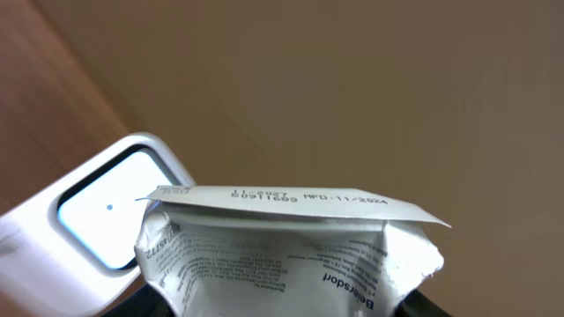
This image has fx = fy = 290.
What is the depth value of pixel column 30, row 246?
About 17.1 cm.
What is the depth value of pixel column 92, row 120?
About 28.5 cm.
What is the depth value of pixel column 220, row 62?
About 26.2 cm.
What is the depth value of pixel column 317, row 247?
About 7.0 cm.
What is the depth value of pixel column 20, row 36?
About 25.3 cm.
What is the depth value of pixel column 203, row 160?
About 33.1 cm.
